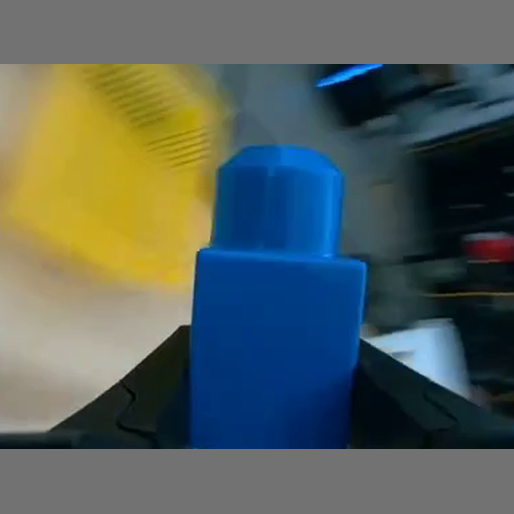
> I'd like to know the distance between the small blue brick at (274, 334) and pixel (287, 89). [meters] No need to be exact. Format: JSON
{"value_m": 3.00}
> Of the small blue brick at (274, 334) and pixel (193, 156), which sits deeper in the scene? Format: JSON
{"value": "pixel (193, 156)"}
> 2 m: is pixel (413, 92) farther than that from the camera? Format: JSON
{"value": true}
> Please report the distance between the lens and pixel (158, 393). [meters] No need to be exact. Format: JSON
{"value_m": 0.07}
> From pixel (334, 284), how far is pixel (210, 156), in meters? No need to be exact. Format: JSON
{"value_m": 0.24}
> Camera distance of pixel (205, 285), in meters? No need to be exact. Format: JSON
{"value_m": 0.08}
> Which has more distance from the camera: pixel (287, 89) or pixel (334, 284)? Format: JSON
{"value": "pixel (287, 89)"}
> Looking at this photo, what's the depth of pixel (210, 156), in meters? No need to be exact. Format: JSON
{"value_m": 0.31}
